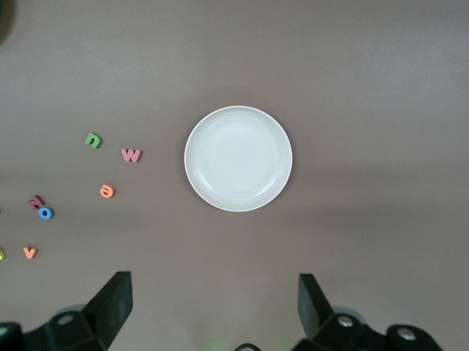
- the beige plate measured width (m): 0.20
